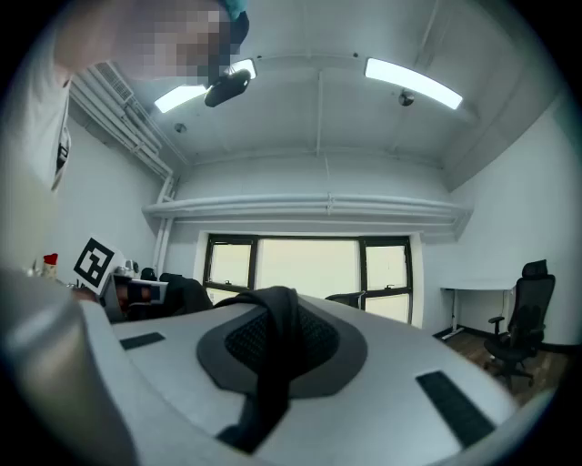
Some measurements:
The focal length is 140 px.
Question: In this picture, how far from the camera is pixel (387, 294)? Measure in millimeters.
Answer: Around 1775 mm.

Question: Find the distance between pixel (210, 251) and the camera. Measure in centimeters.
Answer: I'd say 226.6 cm.

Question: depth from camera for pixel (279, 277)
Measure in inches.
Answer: Approximately 82.6 in.

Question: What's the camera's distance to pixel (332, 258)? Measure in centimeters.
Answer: Roughly 209.2 cm from the viewpoint.

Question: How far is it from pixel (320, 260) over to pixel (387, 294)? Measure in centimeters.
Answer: Somewhere around 121.8 cm.

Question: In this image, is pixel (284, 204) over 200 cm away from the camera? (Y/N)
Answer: N

